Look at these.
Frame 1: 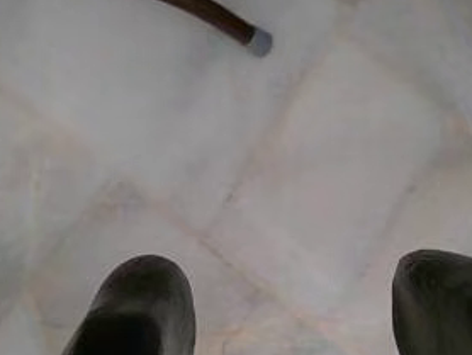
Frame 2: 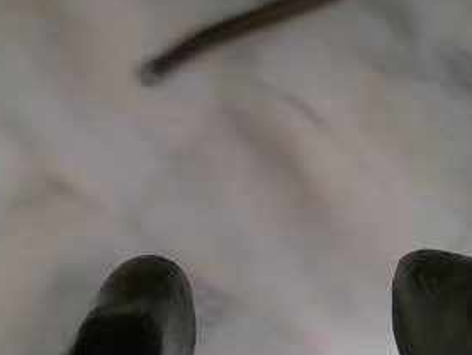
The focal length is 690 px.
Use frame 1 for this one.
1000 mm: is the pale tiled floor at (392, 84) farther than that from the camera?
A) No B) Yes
A
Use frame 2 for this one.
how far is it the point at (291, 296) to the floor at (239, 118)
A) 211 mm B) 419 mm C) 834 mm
A
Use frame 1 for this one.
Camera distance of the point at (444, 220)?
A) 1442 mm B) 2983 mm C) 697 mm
C
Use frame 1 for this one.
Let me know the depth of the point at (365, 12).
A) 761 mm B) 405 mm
A
